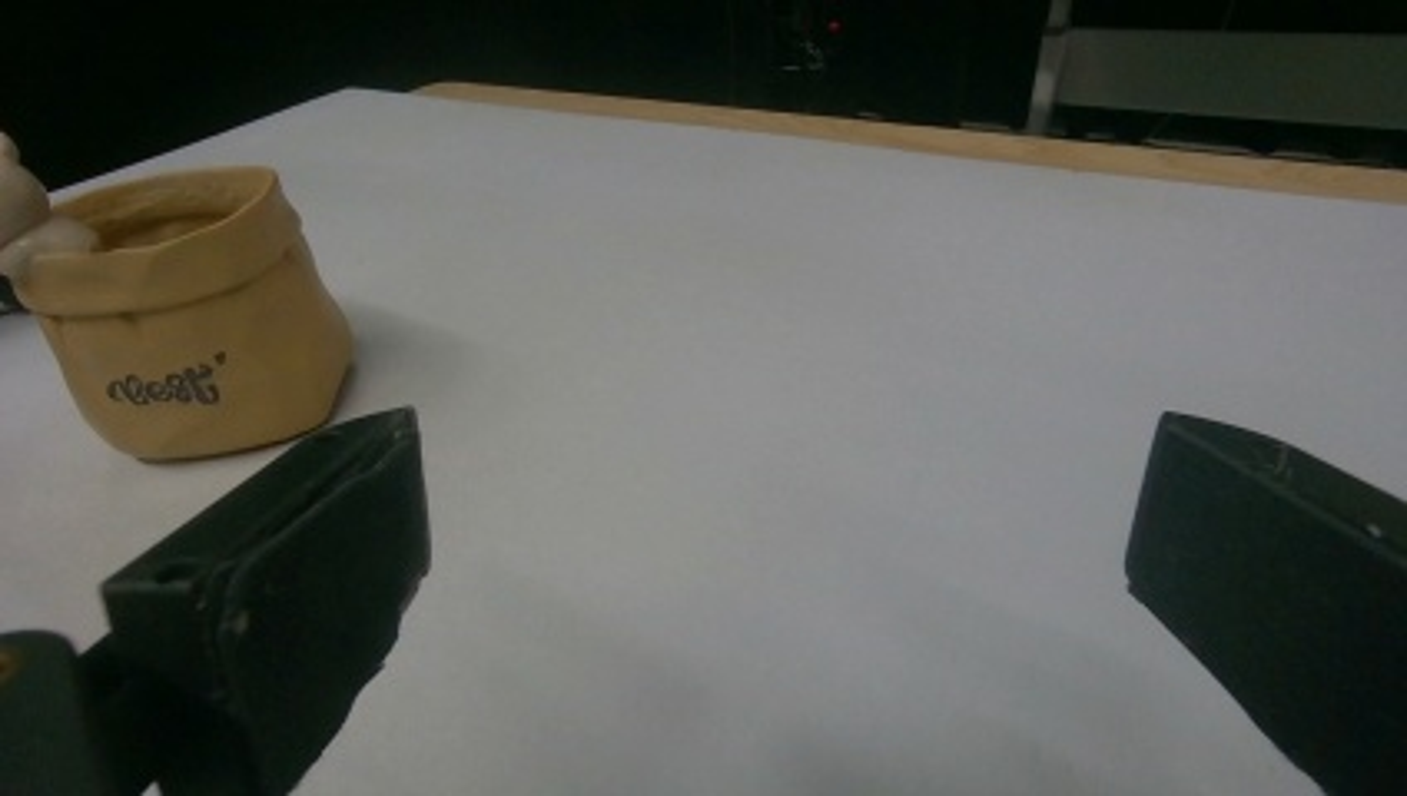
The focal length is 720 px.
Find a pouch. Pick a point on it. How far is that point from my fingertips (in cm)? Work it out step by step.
Where the fingertips would meet: at (759, 439), depth ≈ 11.2 cm
Pouch: at (184, 310), depth ≈ 21.1 cm
Ahead = object depth − fingertip depth = 21.1 − 11.2 = 9.9 cm
Right of the fingertips ≈ -16.2 cm
Down from the fingertips ≈ -3.2 cm
Straight-line distance = √(ahead² + right² + down²) = √(9.9² + (-16.2)² + (-3.2)²) = 19.3 cm
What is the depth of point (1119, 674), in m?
0.156
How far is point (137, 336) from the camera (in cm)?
21.3
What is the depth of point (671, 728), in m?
0.156
